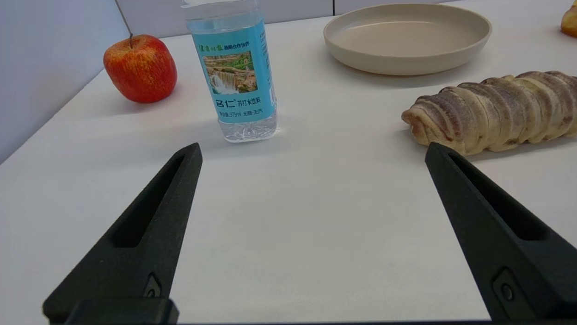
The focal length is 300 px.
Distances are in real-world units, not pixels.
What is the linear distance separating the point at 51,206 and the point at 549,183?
1.331ft

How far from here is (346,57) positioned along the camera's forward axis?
37.4cm

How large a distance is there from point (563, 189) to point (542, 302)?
206mm

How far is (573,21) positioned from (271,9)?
0.467 meters

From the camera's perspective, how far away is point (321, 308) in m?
0.169

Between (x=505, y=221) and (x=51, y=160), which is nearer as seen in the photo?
(x=505, y=221)

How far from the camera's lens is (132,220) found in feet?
0.268

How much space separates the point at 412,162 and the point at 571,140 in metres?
0.136

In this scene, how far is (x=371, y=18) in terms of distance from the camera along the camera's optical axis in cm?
48.6

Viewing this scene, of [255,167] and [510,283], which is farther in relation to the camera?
[255,167]

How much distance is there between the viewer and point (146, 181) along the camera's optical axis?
0.275 metres

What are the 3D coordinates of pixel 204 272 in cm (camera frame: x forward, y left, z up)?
(19.6, 5.5, -7.3)

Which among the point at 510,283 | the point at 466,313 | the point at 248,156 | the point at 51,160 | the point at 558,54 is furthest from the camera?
the point at 558,54

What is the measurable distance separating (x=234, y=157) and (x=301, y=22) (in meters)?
0.407

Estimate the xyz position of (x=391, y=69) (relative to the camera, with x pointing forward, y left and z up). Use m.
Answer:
(0.346, -0.121, 0.109)

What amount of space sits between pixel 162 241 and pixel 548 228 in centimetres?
10.1

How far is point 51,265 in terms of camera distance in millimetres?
216

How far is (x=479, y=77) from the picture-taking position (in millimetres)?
340

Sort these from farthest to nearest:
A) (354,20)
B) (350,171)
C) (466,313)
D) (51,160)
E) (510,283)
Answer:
1. (354,20)
2. (51,160)
3. (350,171)
4. (466,313)
5. (510,283)

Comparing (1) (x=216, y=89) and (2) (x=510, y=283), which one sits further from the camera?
(1) (x=216, y=89)

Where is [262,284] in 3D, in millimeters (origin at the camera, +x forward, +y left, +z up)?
(184, 16, -76)

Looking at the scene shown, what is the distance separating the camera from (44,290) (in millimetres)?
201

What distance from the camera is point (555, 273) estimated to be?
0.206 feet
